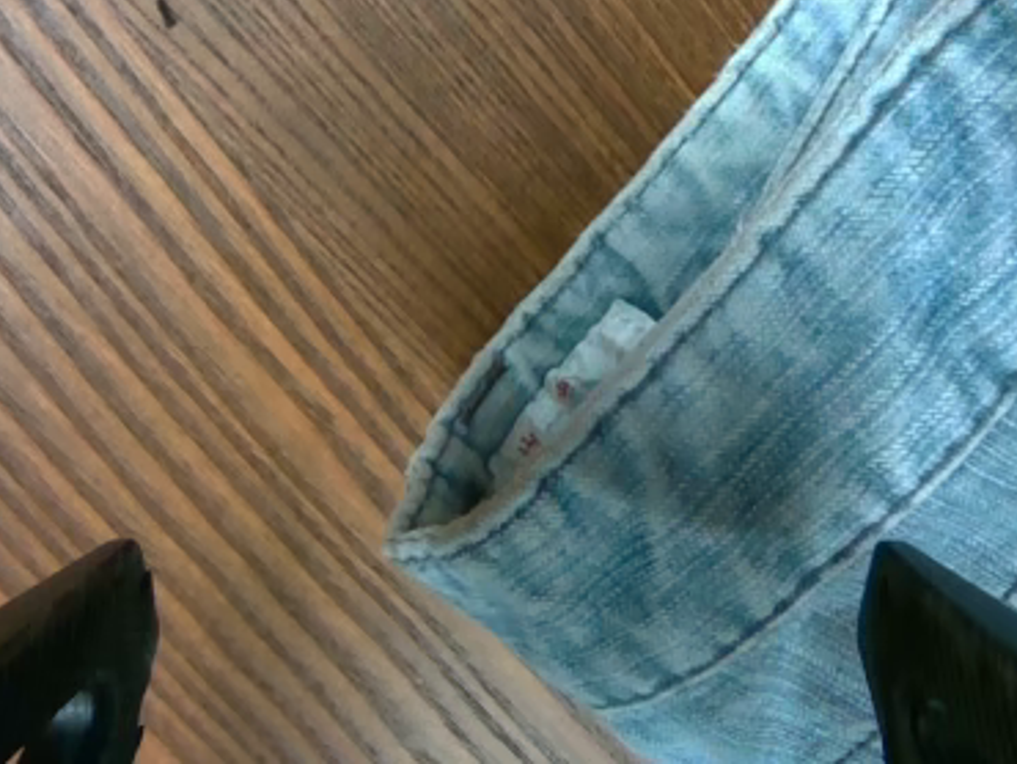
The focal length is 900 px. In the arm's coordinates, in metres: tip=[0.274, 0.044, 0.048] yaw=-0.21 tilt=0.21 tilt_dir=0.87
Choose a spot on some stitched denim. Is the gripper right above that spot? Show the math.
Stitched denim: pixel (993, 237)
Spot straight below the gripper: (477, 392)
Error right in the image ≈ 0.084 m
Error up in the image ≈ 0.025 m
Image right, in the arm's axes = (cos(yaw), sin(yaw)) = (cos(-0.21), sin(-0.21)) = (0.978, -0.208)
Image up, in the arm's axes = (-sin(yaw), cos(yaw)) = (0.208, 0.978)
Move = error right × image right + error up × image up = 0.084 × (0.978, -0.208) + 0.025 × (0.208, 0.978) = (0.087, 0.007) m
Target = tip + move = (0.274, 0.044) + (0.087, 0.007) = (0.361, 0.051) m
Length of the move = √(0.087² + 0.007²) = 0.087 m
Lined up (within 0.02 m)? 0.087 ≥ 0.02, so no
